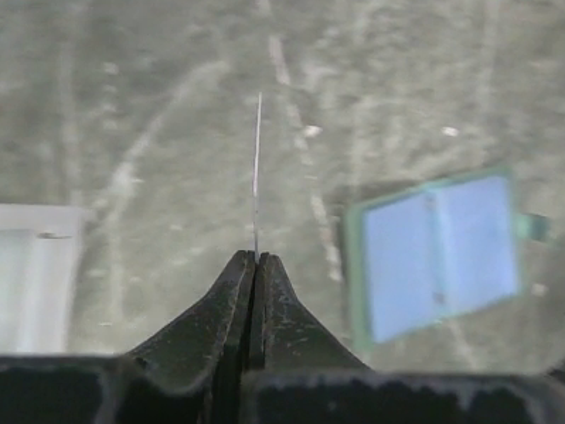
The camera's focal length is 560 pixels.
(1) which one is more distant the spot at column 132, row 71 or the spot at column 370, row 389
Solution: The spot at column 132, row 71.
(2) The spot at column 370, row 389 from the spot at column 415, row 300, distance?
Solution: 383 millimeters.
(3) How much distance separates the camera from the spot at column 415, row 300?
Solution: 402 millimeters.
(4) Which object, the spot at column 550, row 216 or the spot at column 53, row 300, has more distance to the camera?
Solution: The spot at column 550, row 216.
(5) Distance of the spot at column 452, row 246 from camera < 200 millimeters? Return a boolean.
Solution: False
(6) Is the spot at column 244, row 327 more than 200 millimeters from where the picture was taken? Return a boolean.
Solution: False
